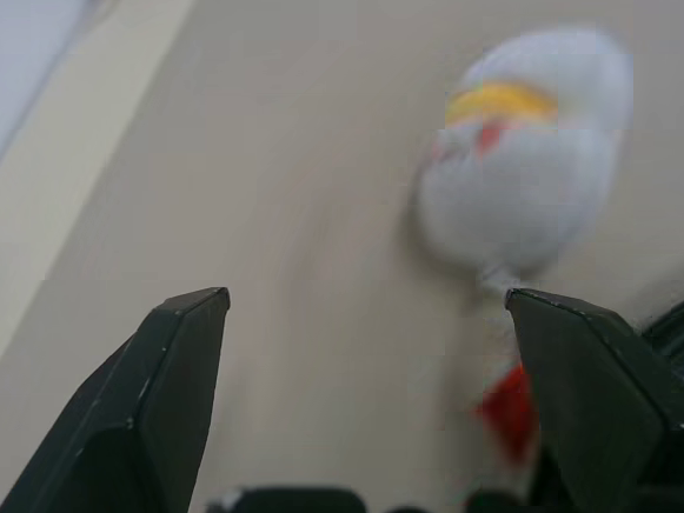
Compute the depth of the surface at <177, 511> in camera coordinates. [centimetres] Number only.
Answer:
6.7
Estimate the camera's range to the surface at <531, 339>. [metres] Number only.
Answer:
0.094
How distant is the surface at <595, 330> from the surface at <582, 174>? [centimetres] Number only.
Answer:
6.0
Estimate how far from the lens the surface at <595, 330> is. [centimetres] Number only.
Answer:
7.4
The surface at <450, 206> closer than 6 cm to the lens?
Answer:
No.
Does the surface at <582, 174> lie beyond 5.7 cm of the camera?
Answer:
Yes.
